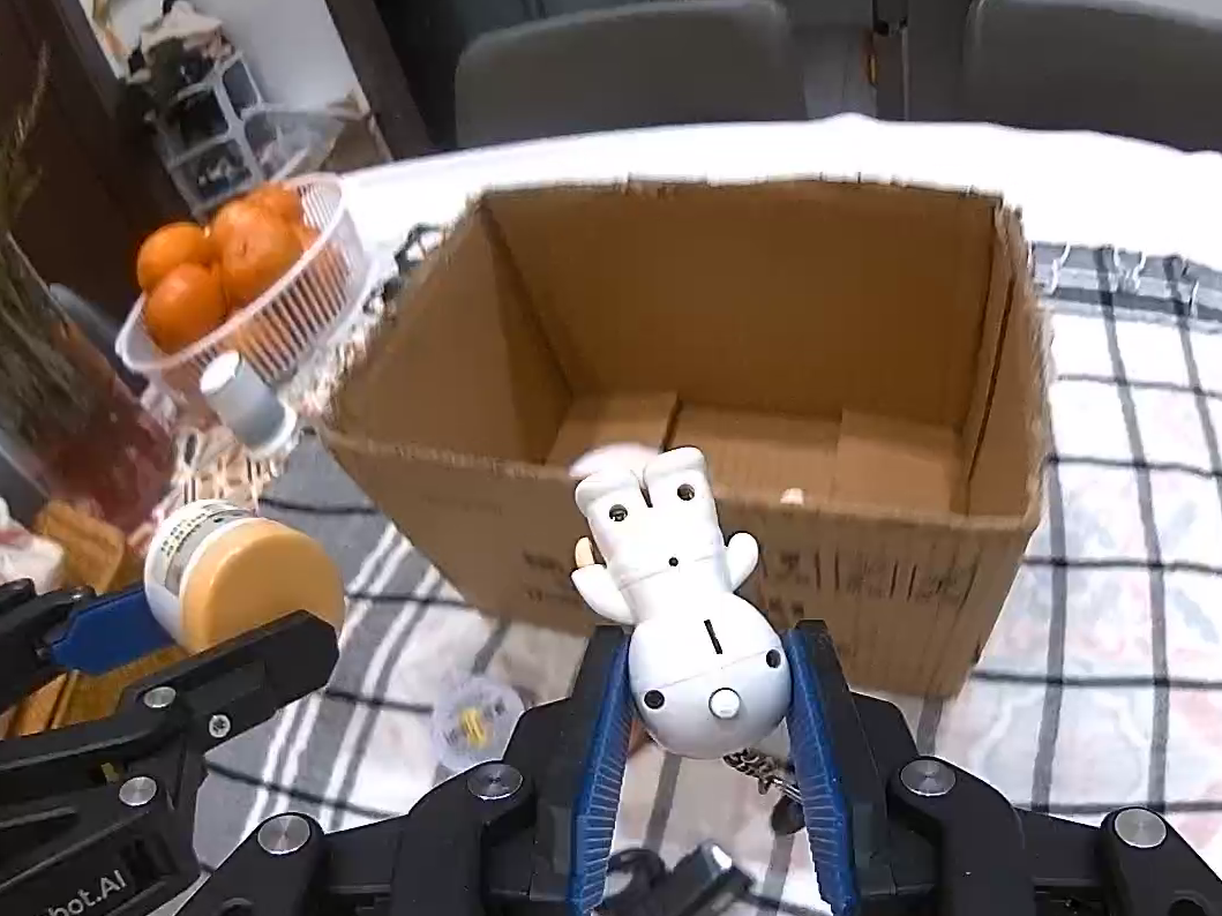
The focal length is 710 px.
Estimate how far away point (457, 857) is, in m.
0.06
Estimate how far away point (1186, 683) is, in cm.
25.7
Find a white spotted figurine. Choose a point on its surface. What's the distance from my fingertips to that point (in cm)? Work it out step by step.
Where the fingertips would meet: pixel (711, 658), depth ≈ 12.9 cm
White spotted figurine: pixel (710, 675), depth ≈ 10.0 cm
Ahead = object depth − fingertip depth = 10.0 − 12.9 = -2.9 cm
Right of the fingertips ≈ 0.0 cm
Down from the fingertips ≈ -0.6 cm
Total distance = √(ahead² + right² + down²) = √((-2.9)² + 0.0² + (-0.6)²) = 3.0 cm
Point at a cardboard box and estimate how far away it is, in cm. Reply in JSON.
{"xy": [845, 342], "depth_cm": 32.3}
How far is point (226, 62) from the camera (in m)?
1.30
